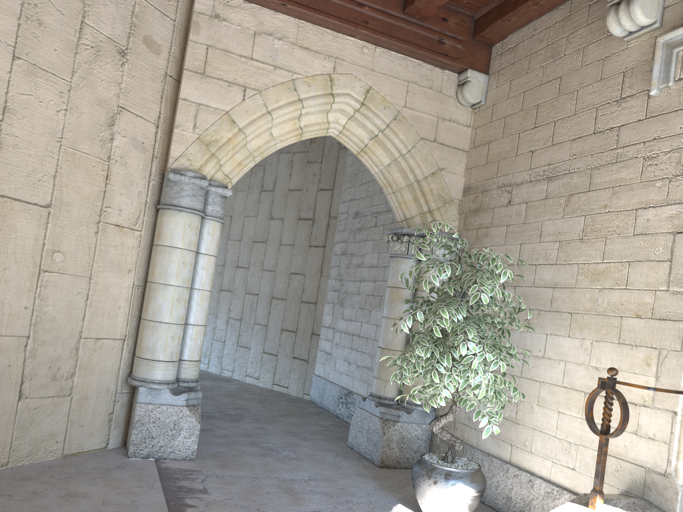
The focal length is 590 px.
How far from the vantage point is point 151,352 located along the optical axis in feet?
11.7

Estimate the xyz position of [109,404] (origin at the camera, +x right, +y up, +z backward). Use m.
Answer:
(-1.42, -0.74, -3.61)

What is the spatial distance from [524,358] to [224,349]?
16.2 feet

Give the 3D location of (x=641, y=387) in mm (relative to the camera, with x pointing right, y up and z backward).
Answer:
(1228, -427, -2421)

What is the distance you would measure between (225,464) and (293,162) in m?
4.53

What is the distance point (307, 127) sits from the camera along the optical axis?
13.6 feet

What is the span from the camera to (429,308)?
3086mm

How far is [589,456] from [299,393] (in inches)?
166

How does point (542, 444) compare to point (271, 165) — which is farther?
point (271, 165)

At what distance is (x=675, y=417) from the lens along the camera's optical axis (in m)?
2.60

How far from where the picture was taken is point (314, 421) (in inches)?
217

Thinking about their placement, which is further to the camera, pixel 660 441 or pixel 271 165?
pixel 271 165

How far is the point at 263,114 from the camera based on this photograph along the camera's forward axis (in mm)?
3867

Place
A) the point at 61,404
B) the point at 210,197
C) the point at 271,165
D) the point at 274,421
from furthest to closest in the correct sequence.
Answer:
the point at 271,165 → the point at 274,421 → the point at 210,197 → the point at 61,404

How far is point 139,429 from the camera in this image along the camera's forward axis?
3535mm

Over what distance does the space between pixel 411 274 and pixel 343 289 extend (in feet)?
10.4

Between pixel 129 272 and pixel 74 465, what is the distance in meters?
1.15

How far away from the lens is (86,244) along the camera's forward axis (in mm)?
3327

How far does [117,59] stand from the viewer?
133 inches

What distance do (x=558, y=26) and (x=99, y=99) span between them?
282cm

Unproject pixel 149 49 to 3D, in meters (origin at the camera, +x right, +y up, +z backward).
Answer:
(-1.16, 1.42, -3.58)

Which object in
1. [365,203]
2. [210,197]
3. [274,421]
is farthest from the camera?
[365,203]
